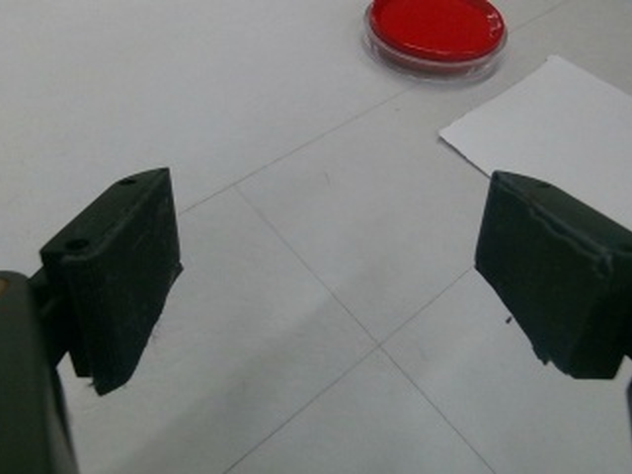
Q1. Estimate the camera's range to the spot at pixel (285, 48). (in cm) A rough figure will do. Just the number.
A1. 25

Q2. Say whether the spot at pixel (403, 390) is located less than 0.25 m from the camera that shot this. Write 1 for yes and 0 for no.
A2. 1

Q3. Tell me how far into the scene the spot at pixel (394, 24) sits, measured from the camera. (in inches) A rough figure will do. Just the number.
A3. 9

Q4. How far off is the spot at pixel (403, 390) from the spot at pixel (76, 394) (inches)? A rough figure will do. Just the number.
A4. 4

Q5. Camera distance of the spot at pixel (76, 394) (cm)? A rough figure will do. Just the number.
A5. 14

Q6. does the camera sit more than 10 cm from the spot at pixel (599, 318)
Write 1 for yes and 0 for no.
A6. 0

